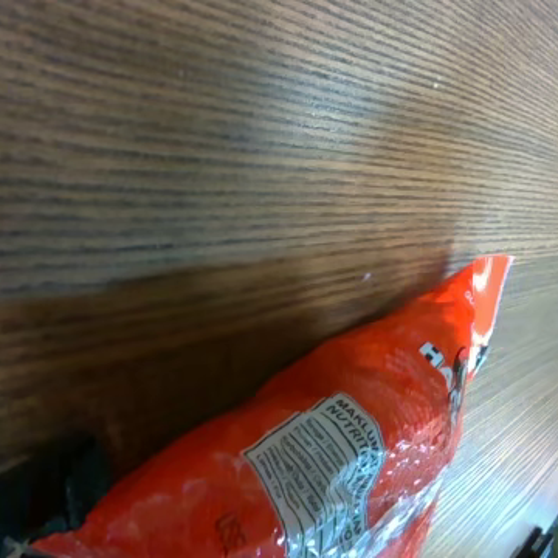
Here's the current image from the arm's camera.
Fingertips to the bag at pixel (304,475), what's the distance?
Around 9 mm, I'd say.
